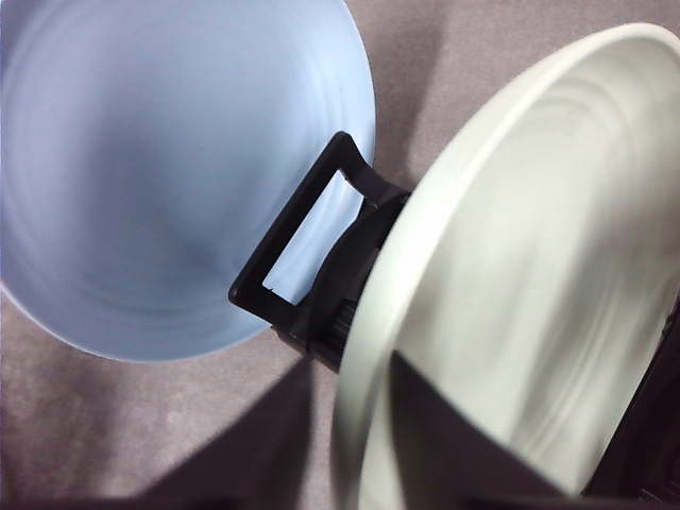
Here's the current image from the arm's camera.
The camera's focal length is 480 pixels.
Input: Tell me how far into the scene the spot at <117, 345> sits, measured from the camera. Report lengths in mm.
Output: In this image, the depth of the spot at <117, 345> is roughly 220 millimetres.
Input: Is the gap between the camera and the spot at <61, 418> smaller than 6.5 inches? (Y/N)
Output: N
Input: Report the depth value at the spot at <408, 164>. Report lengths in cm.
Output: In camera coordinates, the spot at <408, 164> has a depth of 31.8 centimetres.
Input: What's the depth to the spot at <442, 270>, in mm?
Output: The spot at <442, 270> lies at roughly 135 millimetres from the camera.
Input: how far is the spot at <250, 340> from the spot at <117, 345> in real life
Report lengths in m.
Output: The straight-line distance between the spot at <117, 345> and the spot at <250, 340> is 0.098 metres.
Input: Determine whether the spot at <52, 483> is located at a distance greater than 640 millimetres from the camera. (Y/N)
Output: N
